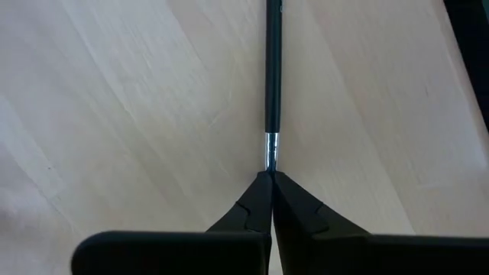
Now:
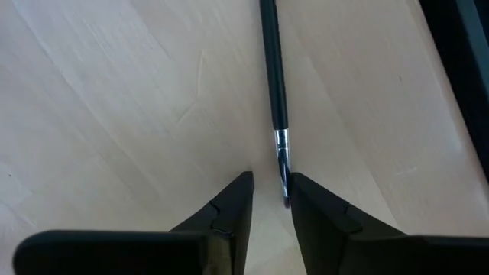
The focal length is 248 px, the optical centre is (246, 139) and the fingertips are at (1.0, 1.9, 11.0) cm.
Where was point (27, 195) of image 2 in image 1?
[63, 186]
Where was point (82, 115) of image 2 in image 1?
[119, 116]
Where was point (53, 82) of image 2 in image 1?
[96, 87]
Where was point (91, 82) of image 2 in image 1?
[131, 87]
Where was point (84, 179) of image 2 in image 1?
[115, 175]
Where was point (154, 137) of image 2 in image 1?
[184, 138]
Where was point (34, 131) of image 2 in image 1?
[75, 129]
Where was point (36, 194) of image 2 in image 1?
[70, 186]
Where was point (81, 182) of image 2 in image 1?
[112, 177]
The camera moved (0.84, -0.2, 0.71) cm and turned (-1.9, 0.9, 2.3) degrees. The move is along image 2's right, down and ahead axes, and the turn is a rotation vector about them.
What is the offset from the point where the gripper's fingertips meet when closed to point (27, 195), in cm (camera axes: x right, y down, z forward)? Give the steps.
Match in image 1: (63, 186)
Lens distortion: small
Corrected for the turn = (63, 186) rotated by (1.9, -0.9, -2.3) degrees = (60, 185)
Shift in x = 60 - 27 = 33 px
Pixels from centre = 60 - 246 = -186 px
Depth = (focal length * move right - pixels from centre * move ahead) / shift = (248 * 0.84 - (-186) * 0.71) / 33 = (208.32 - (-132.06)) / 33 = 340.38 / 33 = 10.3 cm
Right of the camera ≈ -9.3 cm
Down from the camera ≈ 2.3 cm
From the fingertips = (right, down, depth) - fingertips = (-9.3, 2.3, 10.3) - (1.0, 1.9, 11.0) = (-10.3, 0.4, -0.7) cm
Between the fingers? no
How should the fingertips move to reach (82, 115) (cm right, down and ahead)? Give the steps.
Match in image 1: (119, 116)
Lens distortion: small
Corrected for the turn = (119, 116) rotated by (1.9, -0.9, -2.3) degrees = (113, 113)
Shift in x = 113 - 82 = 31 px
Pixels from centre = 113 - 246 = -133 px
Depth = (focal length * move right - pixels from centre * move ahead) / shift = (248 * 0.84 - (-133) * 0.71) / 31 = (208.32 - (-94.43)) / 31 = 302.75 / 31 = 9.8 cm
Right of the camera = (x - centre x) * depth / focal length = (82 - 246) * 9.8 / 248 = -6.5 cm
Down from the camera = (y - centre y) * depth / focal length = (115 - 139) * 9.8 / 248 = -0.9 cm
From the fingertips = (right, down, depth) - fingertips = (-6.5, -0.9, 9.8) - (1.0, 1.9, 11.0) = (-7.5, -2.8, -1.2) cm
Between the fingers? no
